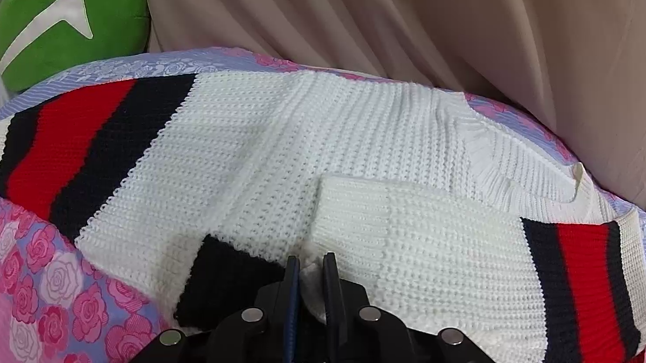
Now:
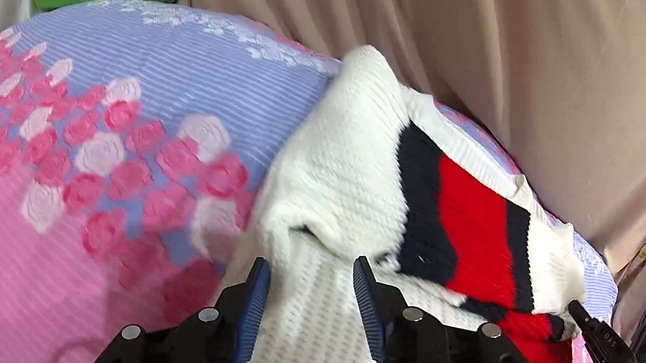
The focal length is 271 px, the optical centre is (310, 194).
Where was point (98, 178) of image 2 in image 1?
[63, 312]
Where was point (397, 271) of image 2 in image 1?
out of view
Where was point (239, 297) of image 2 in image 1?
on the gripper
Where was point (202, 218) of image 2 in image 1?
out of view
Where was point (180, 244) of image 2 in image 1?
out of view
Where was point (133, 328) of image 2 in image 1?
on the gripper
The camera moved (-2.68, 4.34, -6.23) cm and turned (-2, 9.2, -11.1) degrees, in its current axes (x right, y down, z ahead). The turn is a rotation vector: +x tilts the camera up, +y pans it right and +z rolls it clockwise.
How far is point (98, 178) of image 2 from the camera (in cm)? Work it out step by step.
Same point in image 1: (63, 312)
Lens distortion: too large to triangulate
Depth by eye ~ 12.8 cm
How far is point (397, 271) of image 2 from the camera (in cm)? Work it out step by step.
Same point in image 1: out of view, so can't triangulate
Depth by eye ~ 15.1 cm
